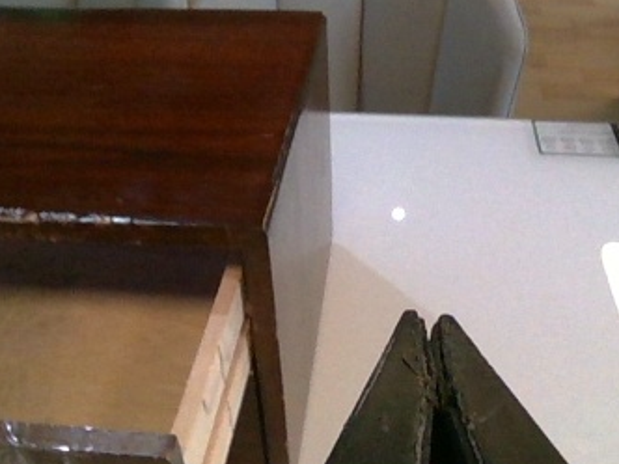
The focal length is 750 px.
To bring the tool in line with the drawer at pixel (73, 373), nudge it left.
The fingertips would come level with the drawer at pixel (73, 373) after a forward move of 0.19 metres.
